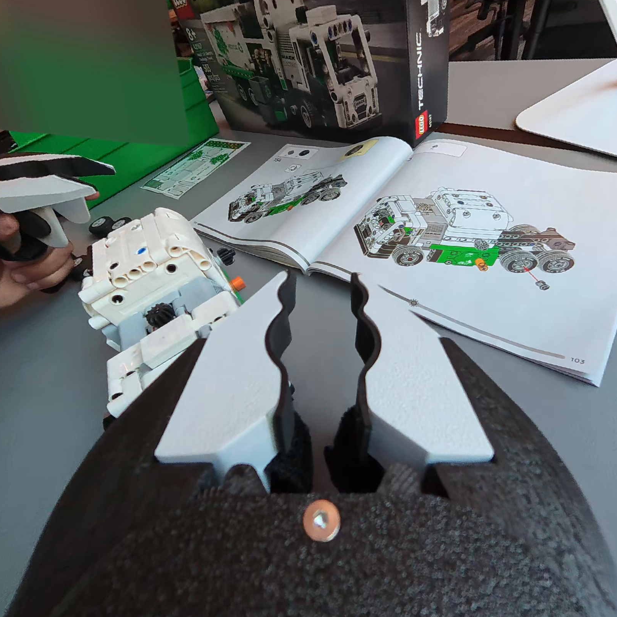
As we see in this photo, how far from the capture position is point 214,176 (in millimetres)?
433

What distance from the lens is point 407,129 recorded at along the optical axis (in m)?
0.30

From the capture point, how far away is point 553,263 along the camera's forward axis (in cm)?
18.4

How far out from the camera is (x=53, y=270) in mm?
327

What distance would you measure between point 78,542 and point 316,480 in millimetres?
122

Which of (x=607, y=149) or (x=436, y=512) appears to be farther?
(x=607, y=149)

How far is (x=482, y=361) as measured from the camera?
0.17 metres

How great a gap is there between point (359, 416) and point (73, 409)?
258 mm

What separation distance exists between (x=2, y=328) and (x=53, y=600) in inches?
16.58

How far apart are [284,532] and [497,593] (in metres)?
0.03

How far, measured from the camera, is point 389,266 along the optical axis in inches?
8.43

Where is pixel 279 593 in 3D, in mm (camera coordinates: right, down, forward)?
(-4, 39, 43)

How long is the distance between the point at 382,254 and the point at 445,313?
6.3 centimetres

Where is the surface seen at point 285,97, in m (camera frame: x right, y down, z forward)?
(-0.027, -0.267, 0.391)

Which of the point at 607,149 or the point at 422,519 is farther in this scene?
the point at 607,149

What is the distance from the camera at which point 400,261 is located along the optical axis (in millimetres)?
215

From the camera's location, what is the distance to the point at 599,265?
0.17 m

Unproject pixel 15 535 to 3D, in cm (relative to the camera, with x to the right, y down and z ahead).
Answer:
(-17.1, 13.4, 19.4)

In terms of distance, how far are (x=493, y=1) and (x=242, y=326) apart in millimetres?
2813

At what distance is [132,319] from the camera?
0.18 m
